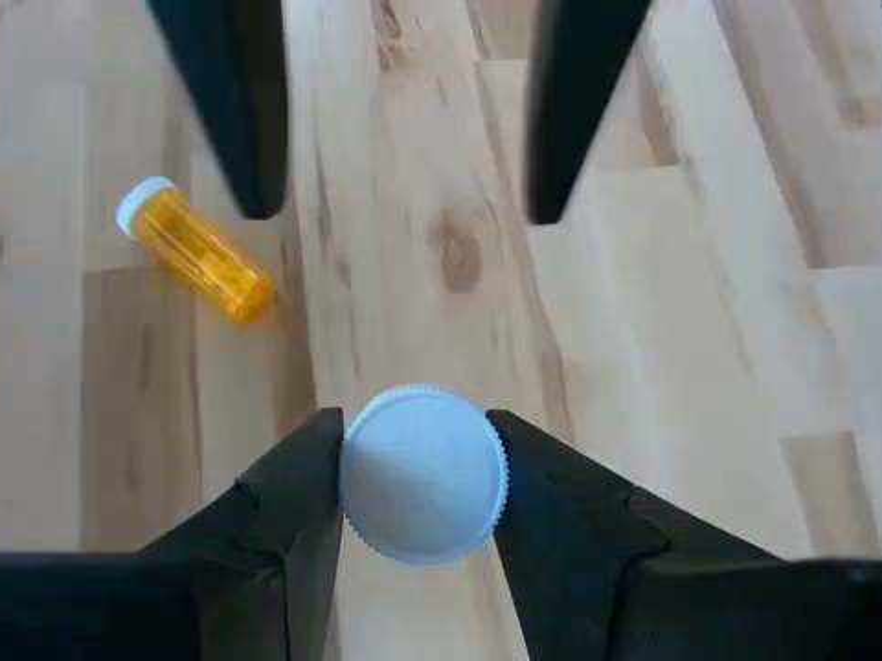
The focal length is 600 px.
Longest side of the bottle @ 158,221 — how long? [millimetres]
65
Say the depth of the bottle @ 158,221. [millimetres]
222
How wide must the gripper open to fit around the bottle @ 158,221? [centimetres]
2.3
